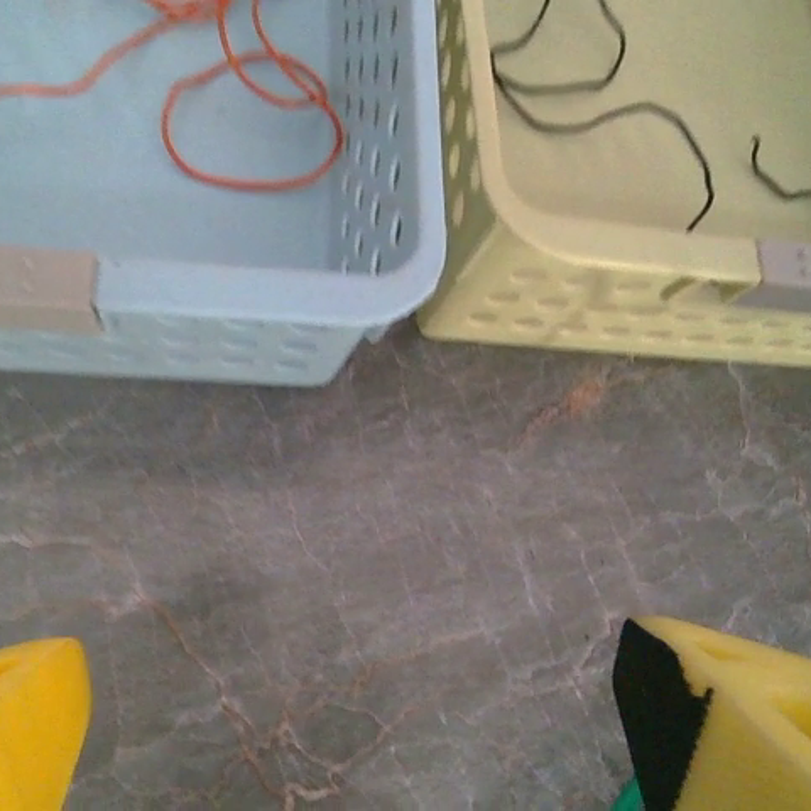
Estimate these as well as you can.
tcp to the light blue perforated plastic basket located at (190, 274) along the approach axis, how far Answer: 4.8 cm.
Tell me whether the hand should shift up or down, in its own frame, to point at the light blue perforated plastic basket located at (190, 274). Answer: Up.
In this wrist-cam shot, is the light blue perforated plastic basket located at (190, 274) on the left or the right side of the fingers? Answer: Left.
